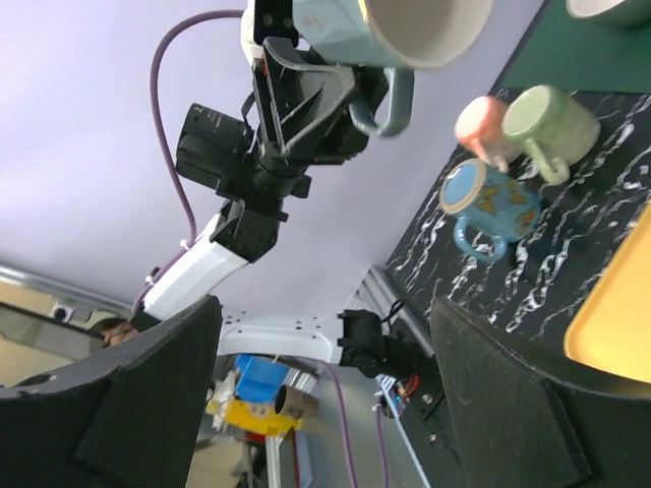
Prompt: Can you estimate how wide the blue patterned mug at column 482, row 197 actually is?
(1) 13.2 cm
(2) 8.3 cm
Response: 1

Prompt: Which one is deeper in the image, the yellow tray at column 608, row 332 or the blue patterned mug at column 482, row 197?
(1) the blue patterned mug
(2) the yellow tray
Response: 1

